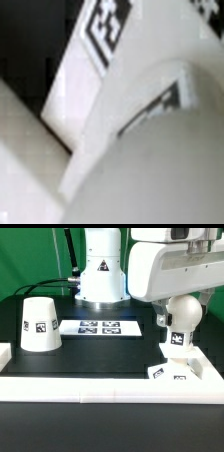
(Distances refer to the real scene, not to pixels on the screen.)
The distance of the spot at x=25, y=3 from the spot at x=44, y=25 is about 1.0 centimetres.
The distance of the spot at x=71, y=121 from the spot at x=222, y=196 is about 13.1 centimetres.
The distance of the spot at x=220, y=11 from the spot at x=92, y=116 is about 6.6 centimetres.
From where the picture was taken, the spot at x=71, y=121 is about 17.8 centimetres away.
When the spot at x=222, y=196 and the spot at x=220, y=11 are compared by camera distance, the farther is the spot at x=220, y=11.
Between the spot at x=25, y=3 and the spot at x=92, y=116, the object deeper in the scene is the spot at x=25, y=3.
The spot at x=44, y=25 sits 18.8 centimetres from the camera.
